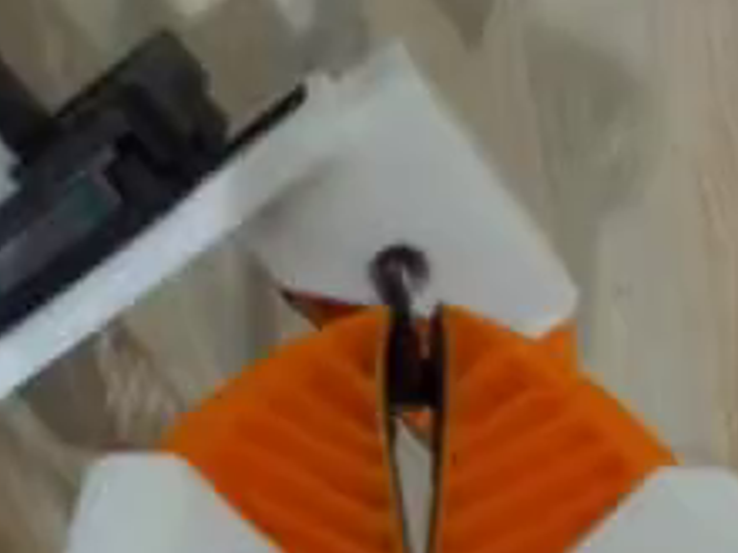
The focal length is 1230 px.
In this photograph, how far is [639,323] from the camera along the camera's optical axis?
1.316 feet

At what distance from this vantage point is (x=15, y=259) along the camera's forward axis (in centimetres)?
19.0

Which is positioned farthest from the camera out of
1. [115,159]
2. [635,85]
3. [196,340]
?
[196,340]

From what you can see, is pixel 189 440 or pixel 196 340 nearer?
pixel 189 440

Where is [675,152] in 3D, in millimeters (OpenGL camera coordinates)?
(96, 39, -383)

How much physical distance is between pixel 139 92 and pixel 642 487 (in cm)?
9.5

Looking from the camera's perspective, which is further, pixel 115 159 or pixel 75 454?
pixel 75 454

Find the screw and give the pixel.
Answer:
(400,293)

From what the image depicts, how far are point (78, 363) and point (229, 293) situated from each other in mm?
57

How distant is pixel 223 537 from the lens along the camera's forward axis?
15.2 centimetres

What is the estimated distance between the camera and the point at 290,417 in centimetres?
17.5

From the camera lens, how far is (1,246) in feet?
0.62

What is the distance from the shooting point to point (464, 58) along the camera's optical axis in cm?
37.4

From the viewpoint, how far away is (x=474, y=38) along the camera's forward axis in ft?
1.22

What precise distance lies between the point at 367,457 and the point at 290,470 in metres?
0.01

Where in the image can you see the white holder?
(306, 152)

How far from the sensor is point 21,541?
0.43 m

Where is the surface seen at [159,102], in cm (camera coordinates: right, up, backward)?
(-3.3, 2.7, -19.2)

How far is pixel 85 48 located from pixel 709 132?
193 millimetres
